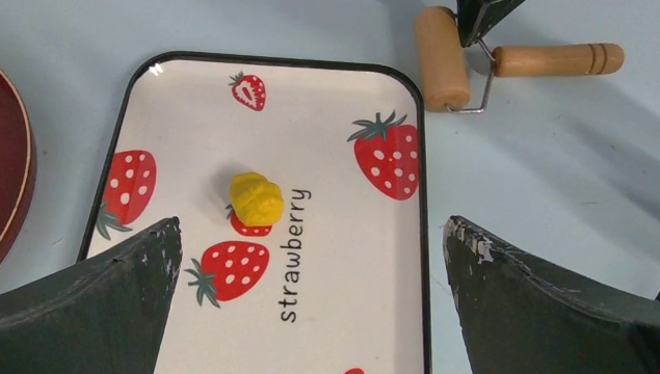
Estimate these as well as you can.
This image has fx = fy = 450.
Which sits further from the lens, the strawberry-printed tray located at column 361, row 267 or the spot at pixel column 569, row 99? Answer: The spot at pixel column 569, row 99
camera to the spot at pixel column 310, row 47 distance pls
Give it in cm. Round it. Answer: About 44 centimetres
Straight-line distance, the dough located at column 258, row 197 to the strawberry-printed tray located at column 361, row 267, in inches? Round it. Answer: About 4 inches
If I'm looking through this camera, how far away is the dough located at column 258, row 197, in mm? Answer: About 339 millimetres
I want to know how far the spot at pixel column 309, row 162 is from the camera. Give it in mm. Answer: About 386 millimetres
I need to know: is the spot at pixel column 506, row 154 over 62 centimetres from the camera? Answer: Nope
